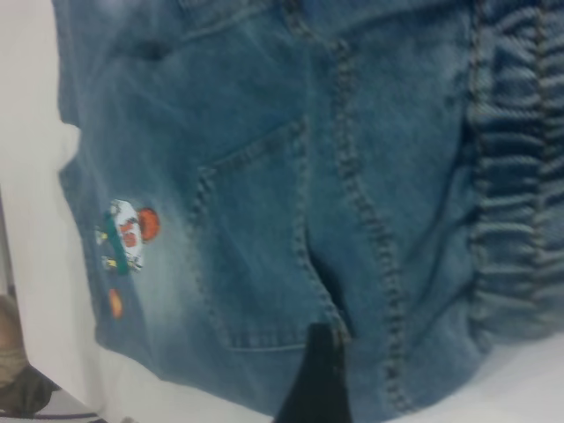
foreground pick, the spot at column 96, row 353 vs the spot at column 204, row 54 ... the spot at column 204, row 54
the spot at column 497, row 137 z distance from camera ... 7.1 inches
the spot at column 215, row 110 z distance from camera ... 12.1 inches
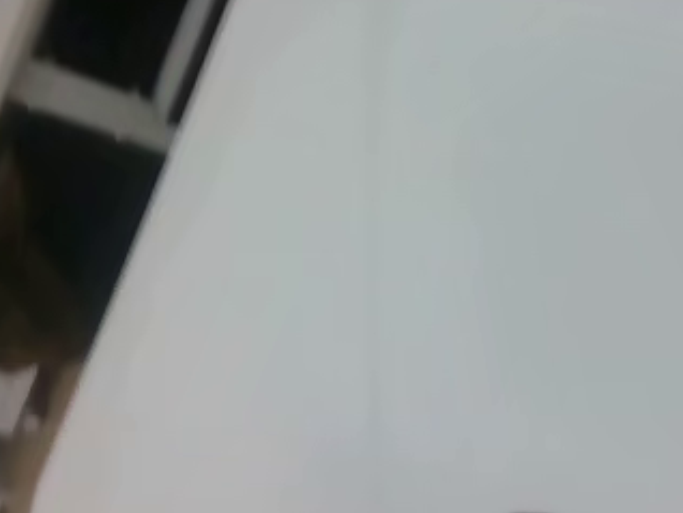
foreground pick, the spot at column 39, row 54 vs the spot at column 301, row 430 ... the spot at column 301, row 430
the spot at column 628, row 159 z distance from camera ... 13.7 inches
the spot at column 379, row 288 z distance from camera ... 17.0 inches
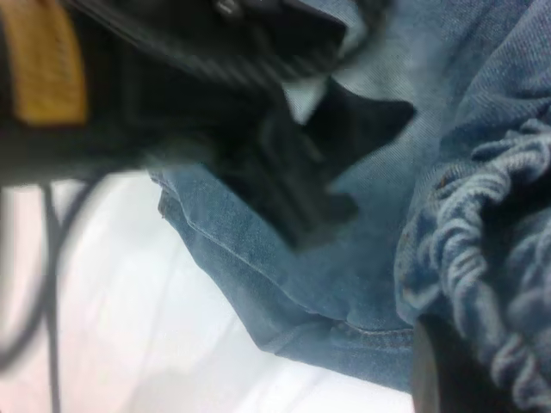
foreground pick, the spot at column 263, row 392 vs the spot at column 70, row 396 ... the spot at column 263, row 392
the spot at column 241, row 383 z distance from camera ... 14.8 inches
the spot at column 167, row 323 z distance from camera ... 17.6 inches
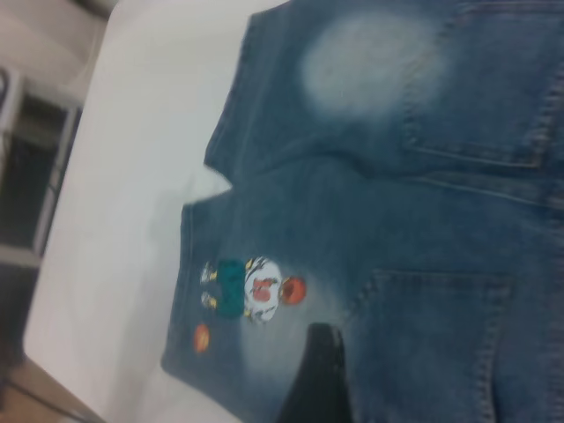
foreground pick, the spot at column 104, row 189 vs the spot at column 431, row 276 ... the spot at column 431, row 276
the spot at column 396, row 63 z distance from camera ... 17.6 inches
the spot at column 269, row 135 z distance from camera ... 20.9 inches
